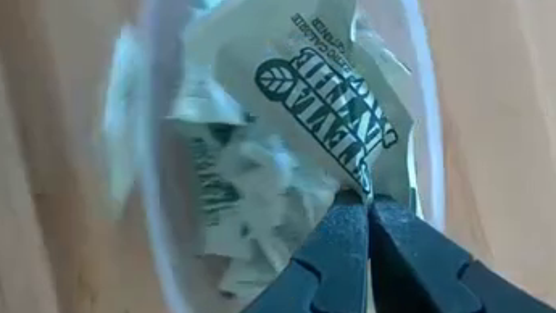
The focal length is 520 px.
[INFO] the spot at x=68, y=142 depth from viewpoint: 20.1 cm
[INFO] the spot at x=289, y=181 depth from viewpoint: 16.0 cm
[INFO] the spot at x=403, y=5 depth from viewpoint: 18.9 cm
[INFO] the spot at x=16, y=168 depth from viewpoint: 19.8 cm
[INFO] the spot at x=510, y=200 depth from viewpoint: 23.5 cm
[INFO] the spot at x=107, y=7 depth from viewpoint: 20.3 cm
